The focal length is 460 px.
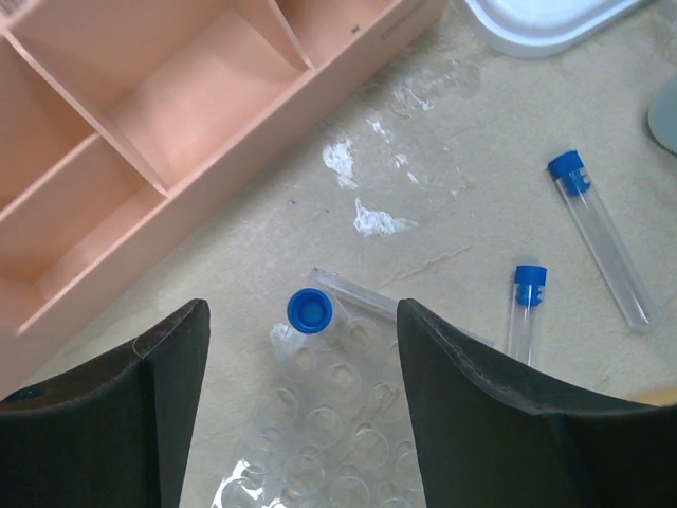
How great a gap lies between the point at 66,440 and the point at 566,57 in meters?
0.256

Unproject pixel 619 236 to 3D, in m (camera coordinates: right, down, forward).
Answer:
(0.125, -0.008, 0.212)

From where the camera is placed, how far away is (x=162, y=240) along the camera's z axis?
0.664ft

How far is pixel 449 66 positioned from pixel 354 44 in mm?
62

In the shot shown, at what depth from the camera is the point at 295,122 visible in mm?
208

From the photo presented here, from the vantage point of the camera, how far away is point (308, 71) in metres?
0.188

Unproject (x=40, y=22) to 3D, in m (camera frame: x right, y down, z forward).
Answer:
(-0.101, -0.078, 0.148)

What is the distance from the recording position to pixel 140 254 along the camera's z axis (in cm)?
19.7

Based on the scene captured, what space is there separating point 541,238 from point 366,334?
92 millimetres

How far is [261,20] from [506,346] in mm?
178

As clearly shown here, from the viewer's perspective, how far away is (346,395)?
207mm

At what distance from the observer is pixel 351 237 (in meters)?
0.219

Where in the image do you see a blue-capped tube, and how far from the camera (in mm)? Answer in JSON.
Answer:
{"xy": [311, 310], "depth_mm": 129}

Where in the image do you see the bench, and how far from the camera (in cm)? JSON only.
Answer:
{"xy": [528, 160], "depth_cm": 22.3}

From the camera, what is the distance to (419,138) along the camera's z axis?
0.740 feet

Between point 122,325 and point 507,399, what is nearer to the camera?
point 507,399

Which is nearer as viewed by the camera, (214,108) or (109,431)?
(109,431)

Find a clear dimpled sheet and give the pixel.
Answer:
(327, 434)

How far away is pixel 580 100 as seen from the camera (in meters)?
0.227
